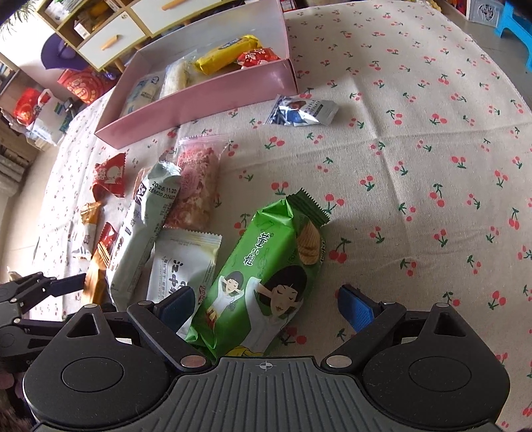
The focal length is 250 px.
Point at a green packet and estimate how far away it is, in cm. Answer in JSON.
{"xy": [261, 287], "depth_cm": 11.8}
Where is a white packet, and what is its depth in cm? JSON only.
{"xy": [152, 201], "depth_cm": 16.3}
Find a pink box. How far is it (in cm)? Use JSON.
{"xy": [261, 83], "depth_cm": 20.1}
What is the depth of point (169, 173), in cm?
16.1
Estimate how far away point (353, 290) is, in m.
0.116
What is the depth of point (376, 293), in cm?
14.4
